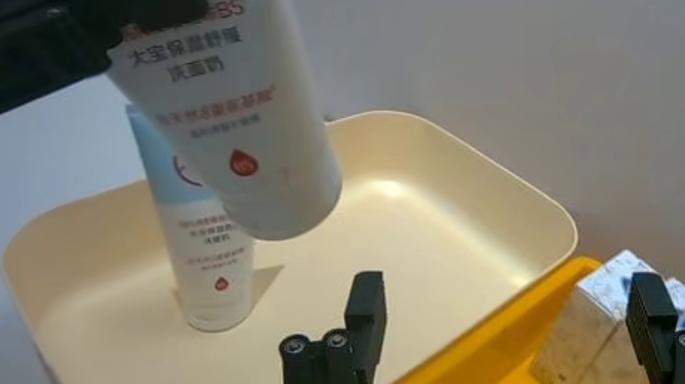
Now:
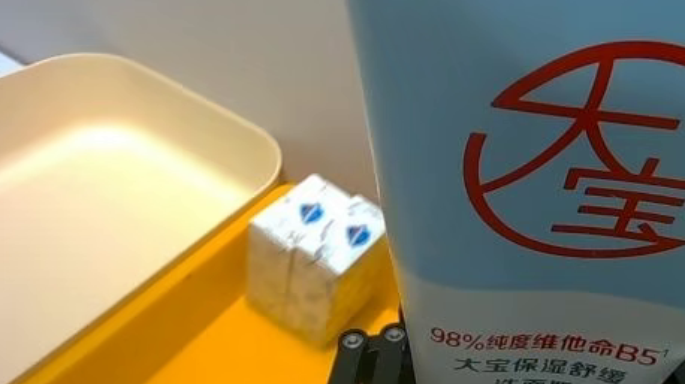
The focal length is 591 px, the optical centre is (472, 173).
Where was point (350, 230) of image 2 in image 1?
hidden
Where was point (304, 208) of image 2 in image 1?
[624, 281]
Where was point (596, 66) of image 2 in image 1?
out of view
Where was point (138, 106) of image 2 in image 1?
[428, 165]
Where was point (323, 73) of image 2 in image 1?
[649, 152]
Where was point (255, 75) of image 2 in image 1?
[565, 147]
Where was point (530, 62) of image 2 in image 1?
out of view
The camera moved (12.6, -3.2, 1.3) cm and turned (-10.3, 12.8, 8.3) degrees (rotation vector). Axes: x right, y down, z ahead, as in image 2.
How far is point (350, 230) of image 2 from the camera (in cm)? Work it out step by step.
In image 1: hidden, so can't triangulate
Estimated depth ≈ 37.9 cm
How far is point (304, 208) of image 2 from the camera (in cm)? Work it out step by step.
In image 1: (624, 281)
Lens distortion: small
With the camera's turn undone = (624, 281) rotated by (10.3, -12.8, -8.3) degrees = (493, 159)
Parallax in x = 493 − 304 = 189 px
Pixels from centre = 493 − 472 = 21 px
Depth = (focal length × move right − pixels from centre × move ahead) ÷ parallax = (591 × 12.6 − 21 × 1.3) ÷ 189 = (7446.6 − 27.3) ÷ 189 = 7419.3 ÷ 189 = 39.3 cm
